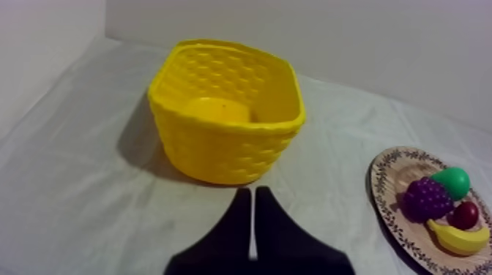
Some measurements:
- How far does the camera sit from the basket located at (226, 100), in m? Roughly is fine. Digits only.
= 0.52
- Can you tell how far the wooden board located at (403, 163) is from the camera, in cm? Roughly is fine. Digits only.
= 49
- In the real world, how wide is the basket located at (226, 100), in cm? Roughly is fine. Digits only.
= 18
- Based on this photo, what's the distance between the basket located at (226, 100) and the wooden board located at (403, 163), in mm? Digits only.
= 367
